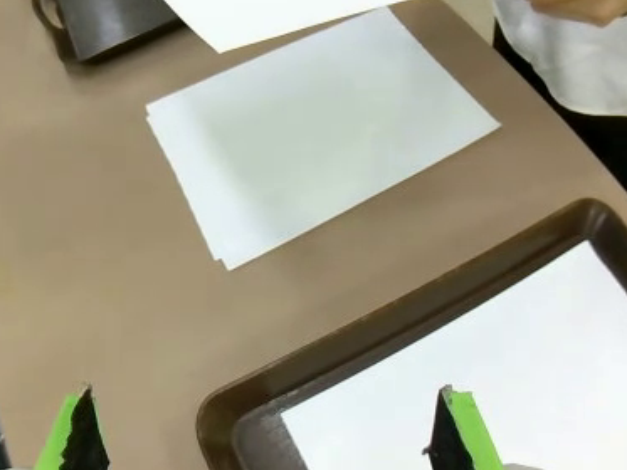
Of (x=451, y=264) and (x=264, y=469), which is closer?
(x=264, y=469)

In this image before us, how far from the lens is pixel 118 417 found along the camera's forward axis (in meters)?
0.459

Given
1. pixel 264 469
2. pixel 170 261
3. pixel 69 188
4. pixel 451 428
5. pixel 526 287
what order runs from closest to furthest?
1. pixel 451 428
2. pixel 264 469
3. pixel 526 287
4. pixel 170 261
5. pixel 69 188

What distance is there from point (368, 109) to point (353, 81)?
1.63 inches

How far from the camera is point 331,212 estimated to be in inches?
21.16

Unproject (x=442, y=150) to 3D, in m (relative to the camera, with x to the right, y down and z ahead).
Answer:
(0.123, -0.079, 0.561)

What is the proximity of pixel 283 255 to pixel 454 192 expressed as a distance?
0.540 feet

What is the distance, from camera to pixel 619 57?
0.613 m

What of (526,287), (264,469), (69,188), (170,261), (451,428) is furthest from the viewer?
(69,188)

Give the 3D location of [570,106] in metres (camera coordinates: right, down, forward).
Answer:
(0.324, -0.158, 0.703)

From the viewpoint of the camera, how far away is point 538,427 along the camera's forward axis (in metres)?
0.426

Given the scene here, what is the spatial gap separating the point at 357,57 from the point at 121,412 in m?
0.424

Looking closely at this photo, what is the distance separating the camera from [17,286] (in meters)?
0.525

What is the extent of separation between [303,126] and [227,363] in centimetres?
24.4

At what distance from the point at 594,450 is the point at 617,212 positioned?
0.221 m

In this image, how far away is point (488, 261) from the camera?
0.477 meters

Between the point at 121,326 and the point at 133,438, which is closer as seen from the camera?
the point at 133,438

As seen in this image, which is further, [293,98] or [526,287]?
[293,98]

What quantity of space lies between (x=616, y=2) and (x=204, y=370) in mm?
421

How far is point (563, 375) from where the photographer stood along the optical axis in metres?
0.443

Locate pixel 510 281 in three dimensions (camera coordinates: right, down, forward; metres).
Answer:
(0.164, 0.039, 0.486)

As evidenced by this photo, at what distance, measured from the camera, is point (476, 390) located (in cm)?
44.4

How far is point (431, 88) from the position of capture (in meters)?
0.601
